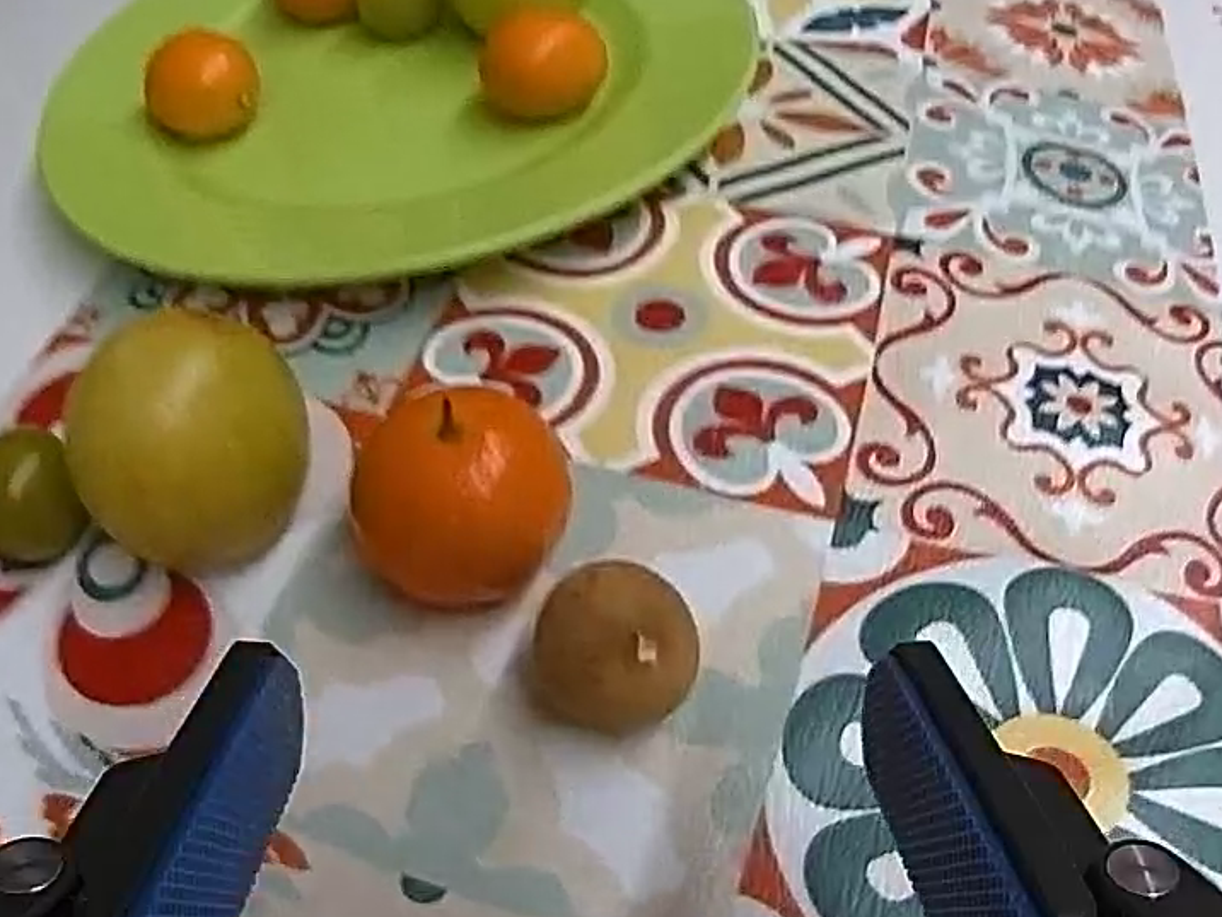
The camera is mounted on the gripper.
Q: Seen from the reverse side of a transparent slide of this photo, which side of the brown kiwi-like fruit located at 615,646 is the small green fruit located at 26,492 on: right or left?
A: right
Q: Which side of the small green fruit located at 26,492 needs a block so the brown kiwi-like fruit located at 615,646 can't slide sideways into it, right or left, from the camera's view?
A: right
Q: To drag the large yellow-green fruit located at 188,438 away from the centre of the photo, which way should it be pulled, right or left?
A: left
